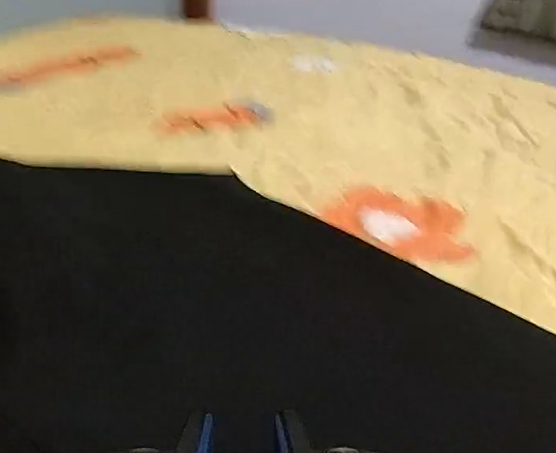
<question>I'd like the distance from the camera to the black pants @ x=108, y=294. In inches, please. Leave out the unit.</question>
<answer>9.0</answer>
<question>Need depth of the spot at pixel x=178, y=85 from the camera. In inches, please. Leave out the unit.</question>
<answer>21.3</answer>
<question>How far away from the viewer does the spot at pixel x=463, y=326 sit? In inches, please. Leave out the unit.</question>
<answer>8.9</answer>
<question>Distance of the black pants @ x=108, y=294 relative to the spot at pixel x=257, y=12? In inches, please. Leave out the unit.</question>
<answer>55.8</answer>
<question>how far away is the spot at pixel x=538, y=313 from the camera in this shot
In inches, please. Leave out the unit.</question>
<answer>10.3</answer>
